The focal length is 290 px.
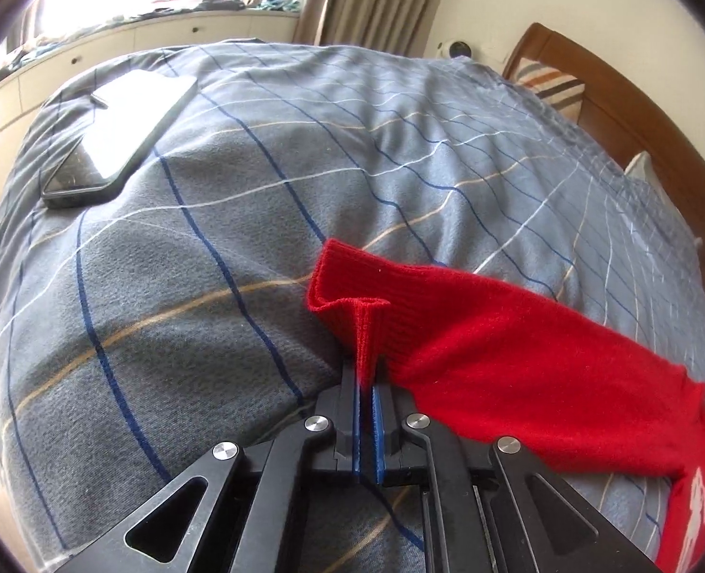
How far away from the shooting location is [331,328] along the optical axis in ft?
0.322

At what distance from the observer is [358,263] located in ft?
0.352

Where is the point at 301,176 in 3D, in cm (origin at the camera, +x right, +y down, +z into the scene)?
(-2.6, -5.6, 14.1)

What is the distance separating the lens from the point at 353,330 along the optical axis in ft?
0.312

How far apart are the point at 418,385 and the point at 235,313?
68 millimetres

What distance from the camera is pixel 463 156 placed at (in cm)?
22.1

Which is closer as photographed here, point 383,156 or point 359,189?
point 359,189

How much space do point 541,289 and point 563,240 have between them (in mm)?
82

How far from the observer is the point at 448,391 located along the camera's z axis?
0.101m

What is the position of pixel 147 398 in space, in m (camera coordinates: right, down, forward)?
(-0.055, 0.030, 0.061)

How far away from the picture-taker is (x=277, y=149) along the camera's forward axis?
14.5cm

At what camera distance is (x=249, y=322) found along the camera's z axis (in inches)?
3.35

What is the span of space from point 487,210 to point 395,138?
9.4cm

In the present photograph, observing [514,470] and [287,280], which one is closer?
[514,470]

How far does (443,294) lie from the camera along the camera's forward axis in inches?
4.40

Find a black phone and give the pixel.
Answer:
(118, 135)

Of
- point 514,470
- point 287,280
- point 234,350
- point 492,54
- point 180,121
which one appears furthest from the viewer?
point 492,54

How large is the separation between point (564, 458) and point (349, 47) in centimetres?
58.4
